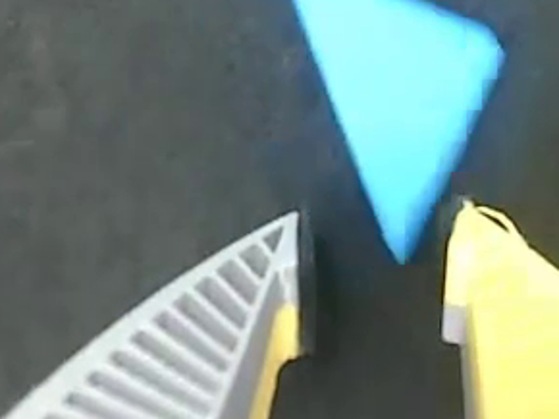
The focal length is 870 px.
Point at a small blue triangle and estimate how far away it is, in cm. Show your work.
Location: (409, 66)
Edge pixels: (331, 103), (497, 40)
Size in the image = √((497 - 331)² + (103 - 40)²) = 178 px
Physical size ≈ 2.6 cm
Depth = focal length · physical size / size in the image = 870 · 2.6 / 178 = 12.7 cm
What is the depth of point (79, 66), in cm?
12.5
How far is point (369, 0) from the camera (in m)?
0.126
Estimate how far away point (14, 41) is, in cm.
12.5
